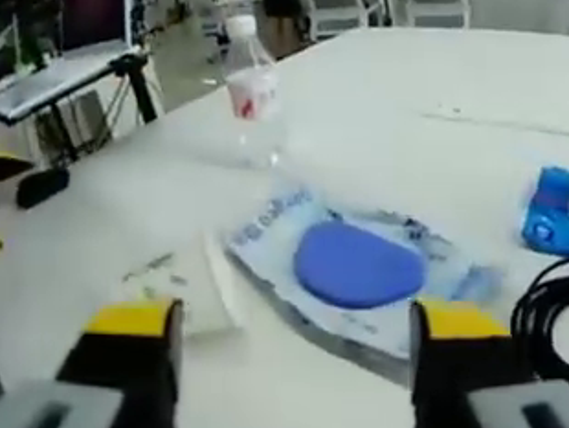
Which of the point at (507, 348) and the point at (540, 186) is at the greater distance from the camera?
point at (540, 186)

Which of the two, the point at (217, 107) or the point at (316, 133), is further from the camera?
point at (217, 107)

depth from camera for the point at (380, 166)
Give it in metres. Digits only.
0.414

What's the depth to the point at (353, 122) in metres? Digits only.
0.521

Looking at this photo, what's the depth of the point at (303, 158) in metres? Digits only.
0.463

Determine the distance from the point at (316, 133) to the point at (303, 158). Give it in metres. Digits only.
0.069

